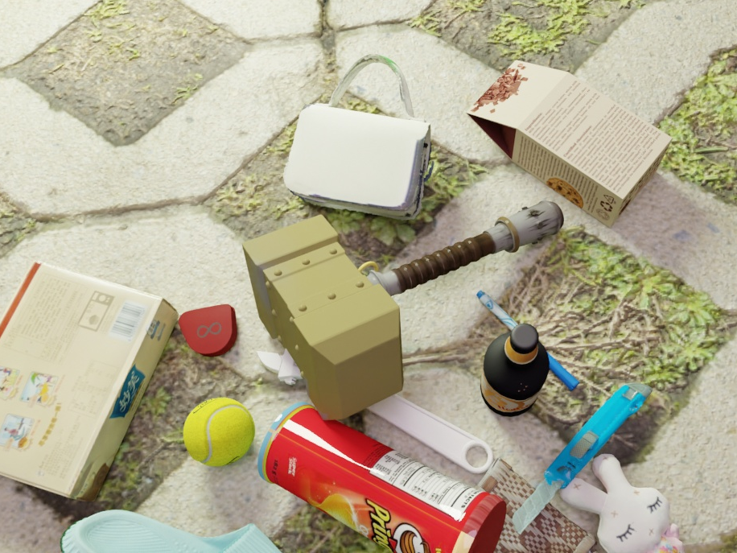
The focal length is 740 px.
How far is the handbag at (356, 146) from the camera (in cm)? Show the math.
Edges: (367, 54), (368, 214)
Physical size ≈ 17.8 cm
Size in pixels = √((368 − 367)² + (214 − 54)²) = 160 px
Depth = focal length × physical size ÷ size in pixels = 740 × 17.8 ÷ 160 = 82.3 cm
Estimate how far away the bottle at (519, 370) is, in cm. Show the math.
Edges: (517, 325), (517, 415)
Physical size ≈ 8.2 cm
Size in pixels = 415 − 325 = 90 px
Depth = focal length × physical size ÷ size in pixels = 740 × 8.2 ÷ 90 = 67.4 cm
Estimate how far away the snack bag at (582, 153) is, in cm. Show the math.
Edges: (492, 84), (645, 186)
Physical size ≈ 20.7 cm
Size in pixels = √((645 − 492)² + (186 − 84)²) = 184 px
Depth = focal length × physical size ÷ size in pixels = 740 × 20.7 ÷ 184 = 83.2 cm
